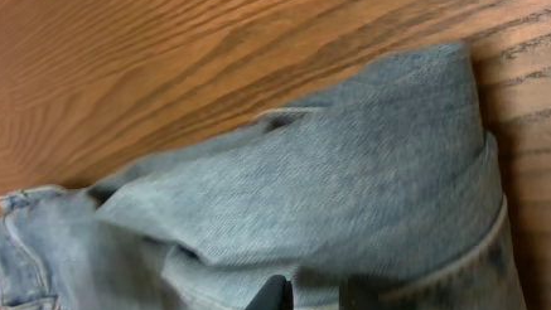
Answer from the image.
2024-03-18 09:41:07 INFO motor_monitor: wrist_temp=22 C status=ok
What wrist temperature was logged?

The logged wrist temperature was 22 C.

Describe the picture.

Crumpled blue denim with visible stitching lies on a brown wood-grain surface, with dark gripper tips at the bottom edge.

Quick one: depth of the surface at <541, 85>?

roughly 11.0 centimetres

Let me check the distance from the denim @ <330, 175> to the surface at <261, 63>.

roughly 8.4 centimetres

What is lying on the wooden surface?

A piece of blue denim is lying on the wooden surface.

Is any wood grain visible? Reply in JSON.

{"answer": "yes"}

